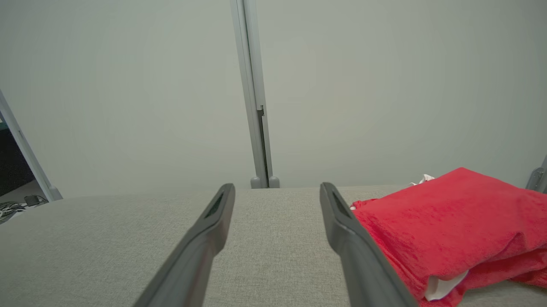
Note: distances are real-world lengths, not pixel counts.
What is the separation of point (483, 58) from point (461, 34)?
0.321ft

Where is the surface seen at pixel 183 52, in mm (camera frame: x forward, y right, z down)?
(660, -278, -320)

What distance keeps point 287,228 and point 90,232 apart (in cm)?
36.1

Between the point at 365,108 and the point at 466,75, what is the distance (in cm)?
29.3

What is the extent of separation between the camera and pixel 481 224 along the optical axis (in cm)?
20.4

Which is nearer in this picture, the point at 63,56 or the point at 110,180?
the point at 63,56

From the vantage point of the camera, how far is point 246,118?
722 millimetres

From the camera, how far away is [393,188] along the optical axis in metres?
0.405

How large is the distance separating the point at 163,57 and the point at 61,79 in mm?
408

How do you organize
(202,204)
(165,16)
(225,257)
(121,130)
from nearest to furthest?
(225,257), (202,204), (165,16), (121,130)

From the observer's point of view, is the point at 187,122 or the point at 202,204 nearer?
the point at 202,204

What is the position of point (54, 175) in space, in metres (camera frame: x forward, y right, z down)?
(0.886, -0.951, 0.099)

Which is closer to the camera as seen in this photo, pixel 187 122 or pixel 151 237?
pixel 151 237

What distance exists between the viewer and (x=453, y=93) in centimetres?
61.0

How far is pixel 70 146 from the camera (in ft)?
2.701

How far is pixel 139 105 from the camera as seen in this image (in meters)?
0.739

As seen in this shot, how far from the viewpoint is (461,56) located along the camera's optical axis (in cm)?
57.0

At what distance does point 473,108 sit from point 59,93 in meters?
1.403

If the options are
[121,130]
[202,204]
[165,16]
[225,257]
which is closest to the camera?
[225,257]

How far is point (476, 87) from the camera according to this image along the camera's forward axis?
59.4cm

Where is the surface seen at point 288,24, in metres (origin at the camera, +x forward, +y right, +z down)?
(0.602, 0.049, -0.371)

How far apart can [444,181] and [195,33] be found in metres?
0.716

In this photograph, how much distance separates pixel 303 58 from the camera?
2.071 ft
